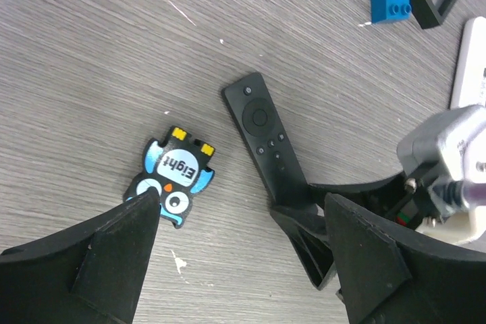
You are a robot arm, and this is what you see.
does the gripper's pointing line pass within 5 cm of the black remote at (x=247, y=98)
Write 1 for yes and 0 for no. 1
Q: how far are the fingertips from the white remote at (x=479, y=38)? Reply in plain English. The white remote at (x=479, y=38) sits 38.2 cm from the gripper's fingertips.
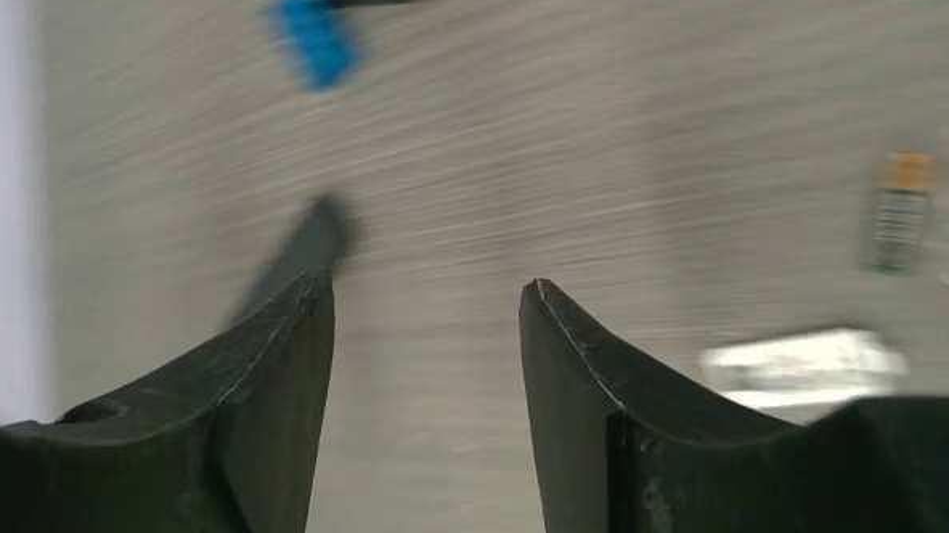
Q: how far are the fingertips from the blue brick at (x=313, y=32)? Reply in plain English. The blue brick at (x=313, y=32) sits 28.4 cm from the gripper's fingertips.
